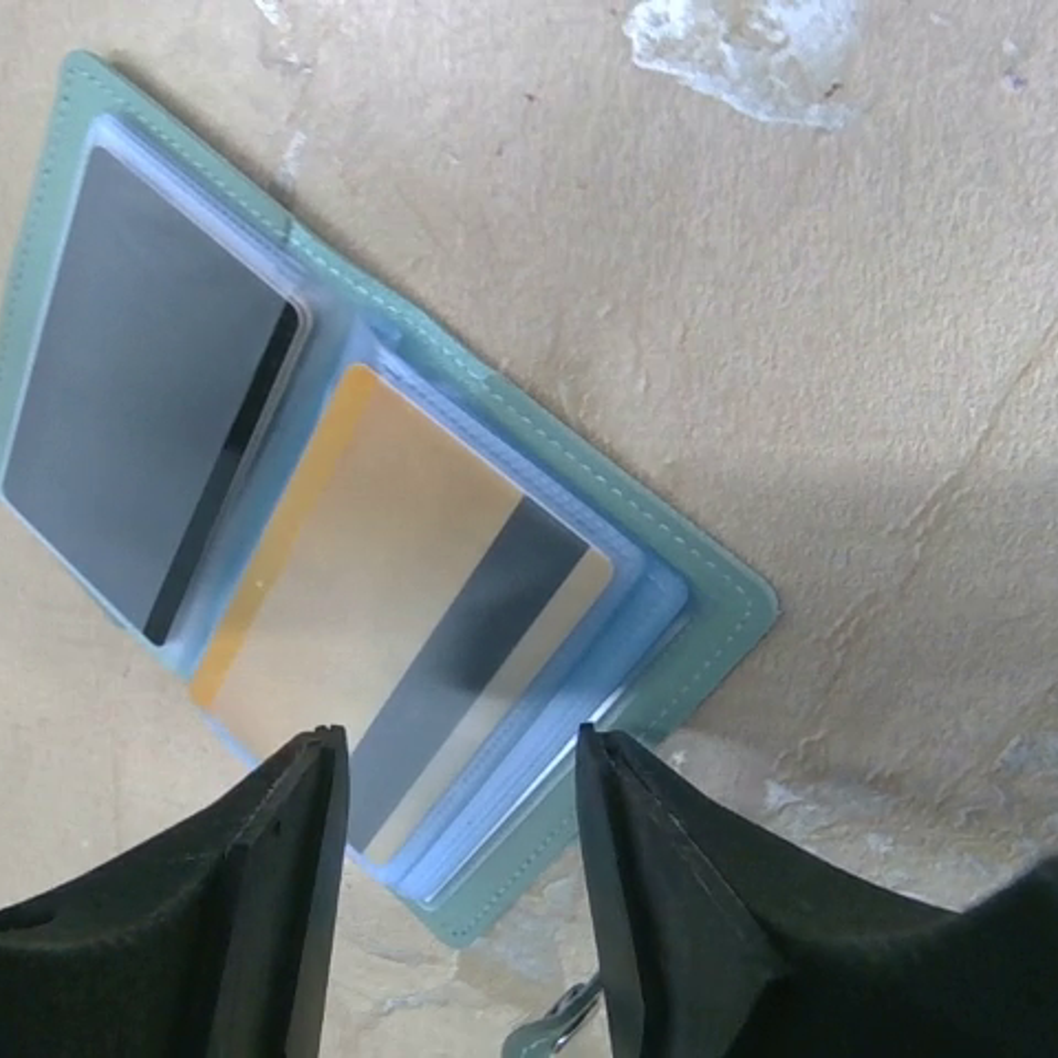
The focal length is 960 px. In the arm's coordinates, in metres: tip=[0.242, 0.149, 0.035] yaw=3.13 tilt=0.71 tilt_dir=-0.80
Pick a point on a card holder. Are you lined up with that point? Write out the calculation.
Card holder: pixel (631, 607)
Going straight down, the gripper lands at: (532, 717)
Error right in the picture ≈ 0.018 m
Error up in the picture ≈ 0.023 m
Picture right, in the arm's axes = (cos(yaw), sin(yaw)) = (cos(3.13), sin(3.13)) = (-1.000, 0.012)
Picture up, in the arm's axes = (-sin(yaw), cos(yaw)) = (-0.012, -1.000)
Move = error right × picture right + error up × picture up = 0.018 × (-1.000, 0.012) + 0.023 × (-0.012, -1.000) = (-0.018, -0.023) m
Goal = tip + move = (0.242, 0.149) + (-0.018, -0.023) = (0.224, 0.126) m
Distance to move = √((-0.018)² + (-0.023)²) = 0.029 m
Lined up (within 0.02 m)? 0.029 ≥ 0.02, so no
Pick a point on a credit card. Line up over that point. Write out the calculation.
Credit card: pixel (422, 583)
Going straight down, the gripper lands at: (532, 717)
Error right in the picture ≈ -0.020 m
Error up in the picture ≈ 0.022 m
Picture right, in the arm's axes = (cos(yaw), sin(yaw)) = (cos(3.13), sin(3.13)) = (-1.000, 0.012)
Picture up, in the arm's axes = (-sin(yaw), cos(yaw)) = (-0.012, -1.000)
Move = error right × picture right + error up × picture up = -0.020 × (-1.000, 0.012) + 0.022 × (-0.012, -1.000) = (0.020, -0.022) m
Goal = tip + move = (0.242, 0.149) + (0.020, -0.022) = (0.262, 0.127) m
Distance to move = √(0.020² + (-0.022)²) = 0.030 m
Already lined up (within 0.02 m)? 0.030 ≥ 0.02, so no
